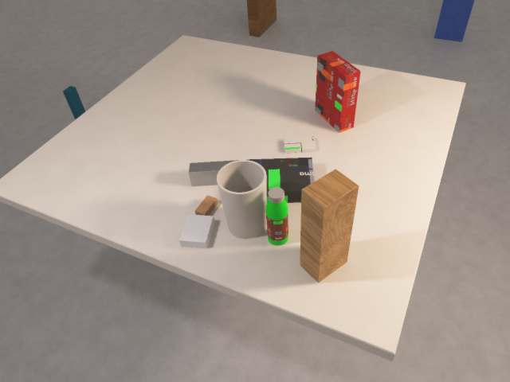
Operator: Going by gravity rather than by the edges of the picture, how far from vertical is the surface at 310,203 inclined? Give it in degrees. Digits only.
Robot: 0
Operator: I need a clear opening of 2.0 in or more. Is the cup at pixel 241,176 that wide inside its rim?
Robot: Yep.
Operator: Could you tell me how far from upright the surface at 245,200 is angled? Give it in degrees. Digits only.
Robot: 2
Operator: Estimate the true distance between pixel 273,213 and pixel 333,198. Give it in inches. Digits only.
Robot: 6.6
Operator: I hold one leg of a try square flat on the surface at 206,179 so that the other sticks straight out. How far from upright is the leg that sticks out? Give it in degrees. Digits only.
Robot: 90
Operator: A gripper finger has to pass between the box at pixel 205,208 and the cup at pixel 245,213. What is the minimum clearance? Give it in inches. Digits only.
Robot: 1.8
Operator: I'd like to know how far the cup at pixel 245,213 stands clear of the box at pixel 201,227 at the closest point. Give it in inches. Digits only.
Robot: 1.1
